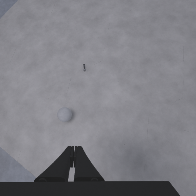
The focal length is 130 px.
Question: Give me the side offset to the bolt, measured from the fingertips. I need it in m.
Answer: 0.010 metres right.

Question: how much further forward from the jaw tips to the bolt
I need it in m.
Answer: 0.327 metres.

